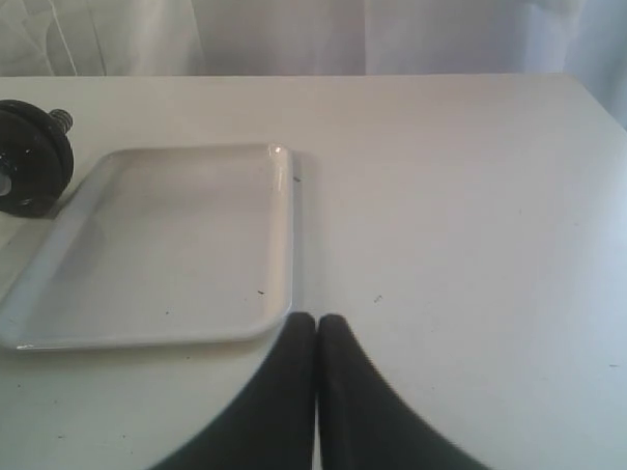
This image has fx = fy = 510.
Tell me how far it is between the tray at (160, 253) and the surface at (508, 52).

602 mm

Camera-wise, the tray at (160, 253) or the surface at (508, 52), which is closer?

The tray at (160, 253)

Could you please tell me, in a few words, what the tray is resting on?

On a white tabletop

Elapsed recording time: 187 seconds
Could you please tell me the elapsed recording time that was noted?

187 seconds

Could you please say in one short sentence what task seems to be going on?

The gripper seems to be poised over the work surface, but no specific task is clear.

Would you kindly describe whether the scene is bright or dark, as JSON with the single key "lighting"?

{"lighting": "bright"}

